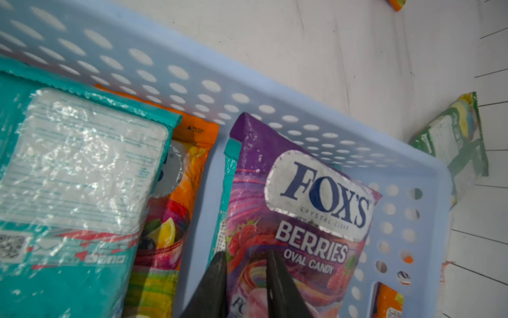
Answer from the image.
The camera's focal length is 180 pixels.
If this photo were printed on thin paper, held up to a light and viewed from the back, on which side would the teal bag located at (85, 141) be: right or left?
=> Right.
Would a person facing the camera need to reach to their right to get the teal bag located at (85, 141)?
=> Yes.
